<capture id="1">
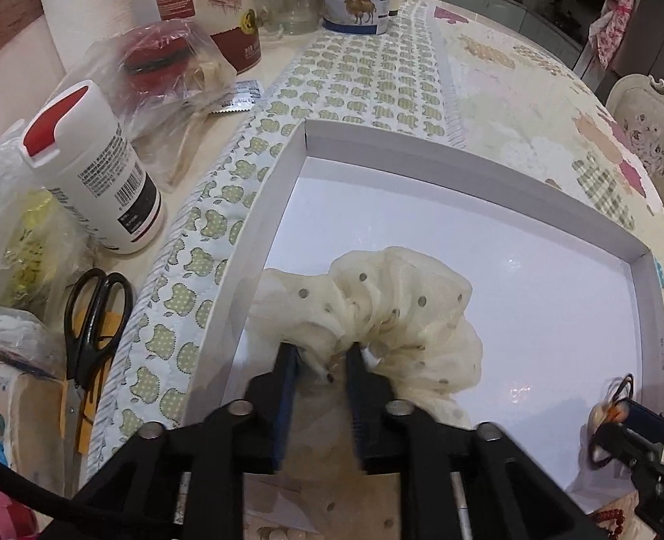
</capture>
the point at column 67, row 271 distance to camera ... 0.137 m
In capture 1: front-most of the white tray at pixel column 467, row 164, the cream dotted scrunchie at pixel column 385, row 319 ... the cream dotted scrunchie
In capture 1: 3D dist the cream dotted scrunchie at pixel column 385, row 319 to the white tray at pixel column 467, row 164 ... 0.126 m
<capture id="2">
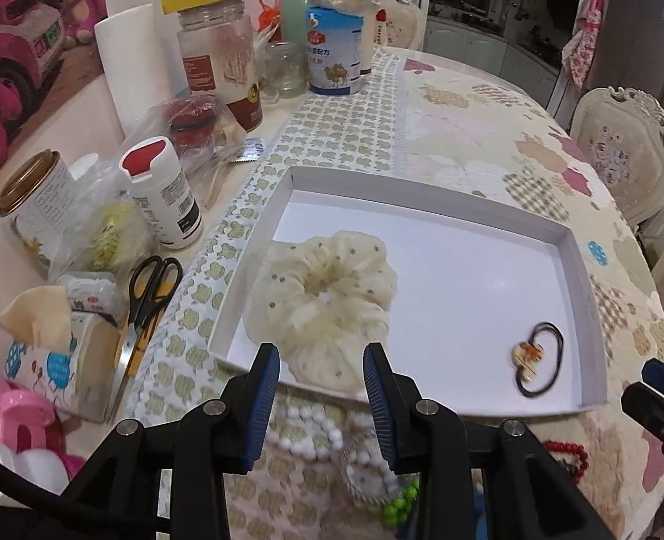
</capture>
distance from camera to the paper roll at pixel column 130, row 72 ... 0.238 m
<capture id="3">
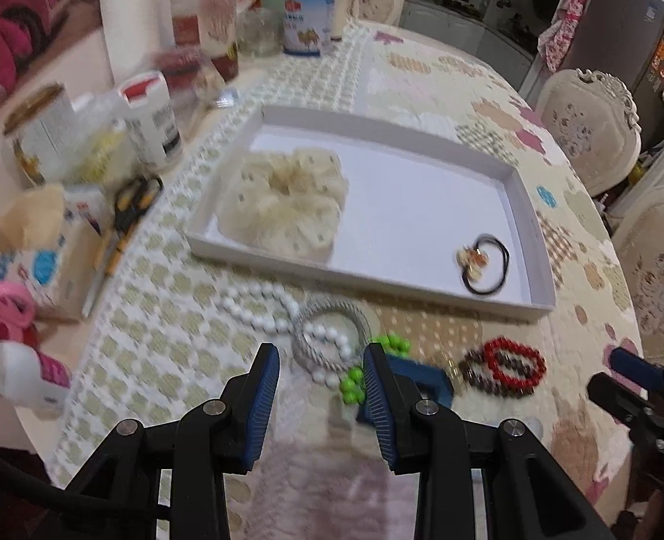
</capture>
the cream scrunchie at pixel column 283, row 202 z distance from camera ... 0.240 m
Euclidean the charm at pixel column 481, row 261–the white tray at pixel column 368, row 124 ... 0.204 m
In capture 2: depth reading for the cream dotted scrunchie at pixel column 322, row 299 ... 0.215 m
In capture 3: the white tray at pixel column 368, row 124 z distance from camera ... 0.325 m
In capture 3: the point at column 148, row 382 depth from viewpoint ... 0.180 m
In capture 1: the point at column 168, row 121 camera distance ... 0.187 m
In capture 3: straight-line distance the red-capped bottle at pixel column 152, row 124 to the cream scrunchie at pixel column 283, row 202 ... 0.170 m
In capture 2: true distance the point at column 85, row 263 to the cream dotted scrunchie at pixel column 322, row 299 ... 0.228 m
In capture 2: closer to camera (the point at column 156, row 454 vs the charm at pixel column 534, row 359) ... the point at column 156, row 454
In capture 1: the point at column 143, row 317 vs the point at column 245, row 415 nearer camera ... the point at column 245, row 415
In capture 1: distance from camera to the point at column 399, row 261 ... 0.127 m
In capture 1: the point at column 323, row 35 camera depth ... 0.313 m
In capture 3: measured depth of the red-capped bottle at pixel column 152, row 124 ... 0.235 m
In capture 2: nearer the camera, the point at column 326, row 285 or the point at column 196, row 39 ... the point at column 326, row 285
